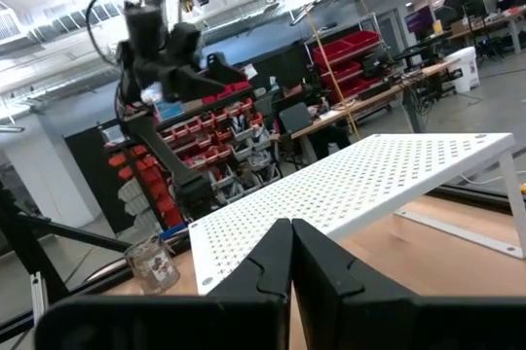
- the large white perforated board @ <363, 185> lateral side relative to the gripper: Right.
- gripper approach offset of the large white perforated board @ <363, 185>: 203 mm.
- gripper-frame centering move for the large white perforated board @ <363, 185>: Right: 98 mm / down: 66 mm.
